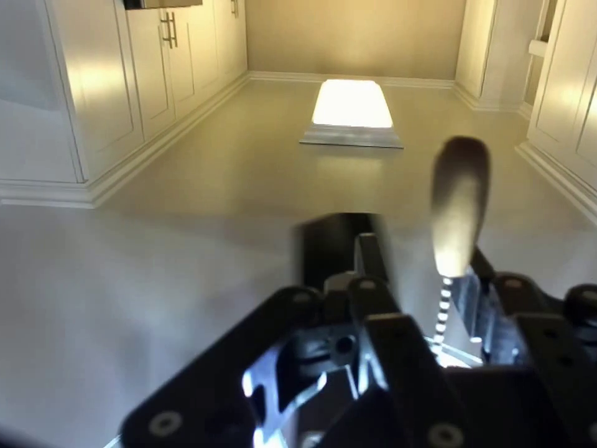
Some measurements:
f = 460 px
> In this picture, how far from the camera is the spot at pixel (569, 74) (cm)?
about 196.3 centimeters
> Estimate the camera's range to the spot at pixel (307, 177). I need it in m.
about 1.970 meters
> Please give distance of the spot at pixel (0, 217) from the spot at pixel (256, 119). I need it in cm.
about 156.1 centimeters
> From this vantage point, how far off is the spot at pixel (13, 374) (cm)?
about 94.3 centimeters
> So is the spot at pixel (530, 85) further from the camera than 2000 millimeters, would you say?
yes
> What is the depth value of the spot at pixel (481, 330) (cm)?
about 13.6 centimeters
